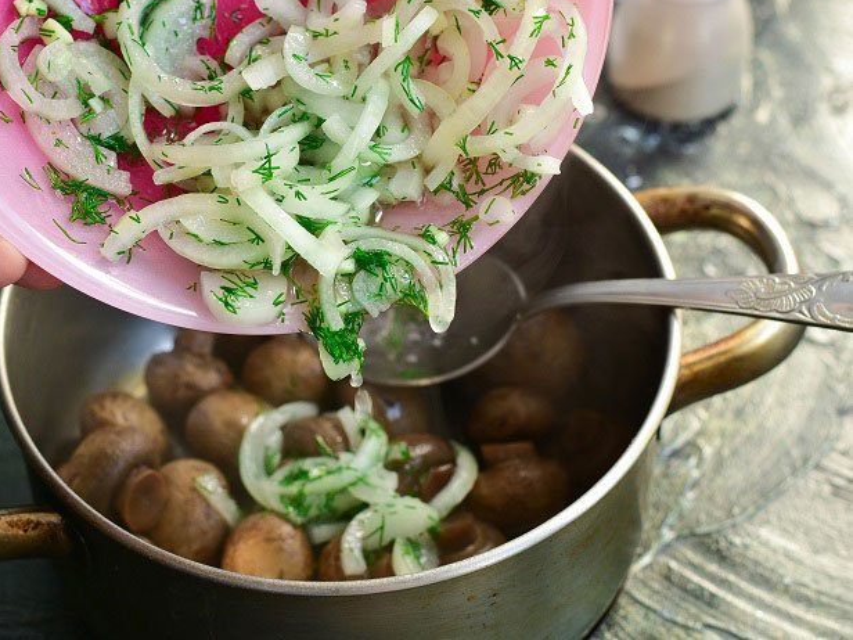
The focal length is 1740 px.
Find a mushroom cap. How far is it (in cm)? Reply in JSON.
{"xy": [107, 463], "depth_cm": 56.2}
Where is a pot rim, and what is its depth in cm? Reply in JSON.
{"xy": [364, 583], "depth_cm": 46.3}
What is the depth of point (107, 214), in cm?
52.6
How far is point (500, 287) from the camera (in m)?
0.604
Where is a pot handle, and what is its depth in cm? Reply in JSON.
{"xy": [755, 335], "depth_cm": 52.6}
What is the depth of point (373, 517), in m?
0.558
